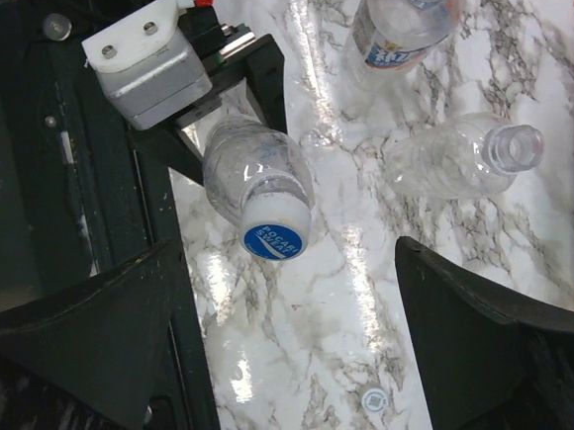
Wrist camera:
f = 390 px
- To bring the camera into contact with one of the whitish round plastic cap located at (276, 219) or the labelled bottle located at (409, 12), which needs more travel?
- The labelled bottle.
- If you numbered the whitish round plastic cap located at (276, 219) and the labelled bottle located at (409, 12) from left to right, which would get number 1: the labelled bottle located at (409, 12) or the whitish round plastic cap located at (276, 219)?
- The whitish round plastic cap.
- Scanning the image column by column from right to left, which do you reach first, the whitish round plastic cap located at (276, 219) or the labelled bottle located at (409, 12)?
- The labelled bottle.
- If I tell someone to run a cable straight from the camera to one object, which needs less cable, the whitish round plastic cap located at (276, 219) or the labelled bottle located at (409, 12)?
- The whitish round plastic cap.
